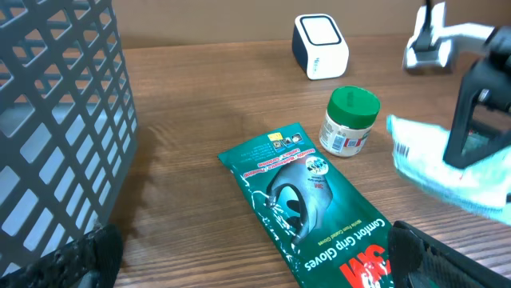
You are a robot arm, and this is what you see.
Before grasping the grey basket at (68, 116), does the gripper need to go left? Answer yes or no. Yes
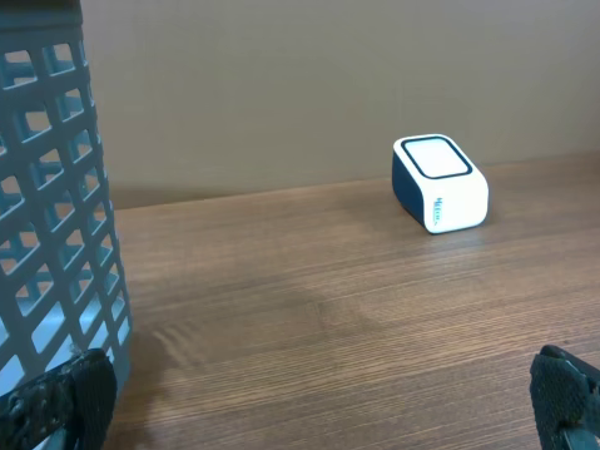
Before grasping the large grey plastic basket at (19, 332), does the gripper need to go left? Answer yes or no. Yes
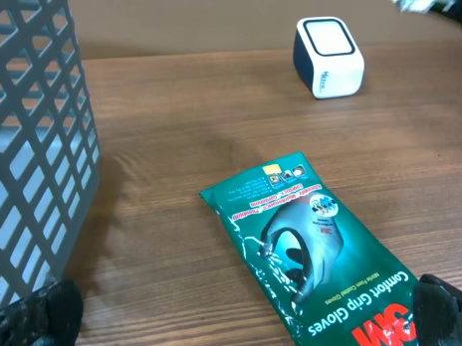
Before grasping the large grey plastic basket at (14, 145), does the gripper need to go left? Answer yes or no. Yes
